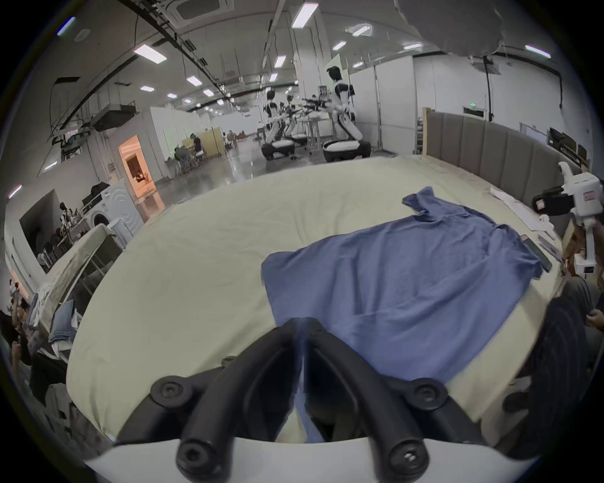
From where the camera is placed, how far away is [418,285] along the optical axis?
0.269 meters

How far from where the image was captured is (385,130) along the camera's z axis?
2.704 metres

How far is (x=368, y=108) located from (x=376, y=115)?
31.4 centimetres

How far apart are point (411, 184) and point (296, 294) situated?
2.121ft

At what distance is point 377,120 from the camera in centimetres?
280.6

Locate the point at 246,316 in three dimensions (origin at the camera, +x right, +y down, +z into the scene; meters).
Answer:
(-0.094, 0.126, 0.278)

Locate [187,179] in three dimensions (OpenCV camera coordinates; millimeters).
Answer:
(-3382, -1863, 4385)

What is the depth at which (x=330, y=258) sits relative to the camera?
0.343 meters

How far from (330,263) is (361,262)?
60 millimetres

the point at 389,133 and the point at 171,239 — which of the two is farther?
the point at 389,133

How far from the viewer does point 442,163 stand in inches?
33.41

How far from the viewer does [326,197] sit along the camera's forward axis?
60.9 cm

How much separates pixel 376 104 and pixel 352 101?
3.191 feet

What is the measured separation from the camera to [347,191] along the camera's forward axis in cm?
62.6

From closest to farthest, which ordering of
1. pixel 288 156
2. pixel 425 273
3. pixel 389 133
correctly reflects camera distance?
pixel 425 273
pixel 389 133
pixel 288 156

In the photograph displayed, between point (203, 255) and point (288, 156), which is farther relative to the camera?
point (288, 156)

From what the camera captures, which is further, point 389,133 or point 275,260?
point 389,133

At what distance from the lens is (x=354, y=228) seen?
1.424ft

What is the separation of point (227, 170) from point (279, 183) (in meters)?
3.824

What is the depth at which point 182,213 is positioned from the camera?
0.746 m

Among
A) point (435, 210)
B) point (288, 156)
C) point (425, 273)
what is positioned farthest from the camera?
point (288, 156)

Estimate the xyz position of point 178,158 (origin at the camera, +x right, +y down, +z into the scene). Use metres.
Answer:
(-4.467, -3.039, 4.960)

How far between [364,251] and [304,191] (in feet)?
1.333
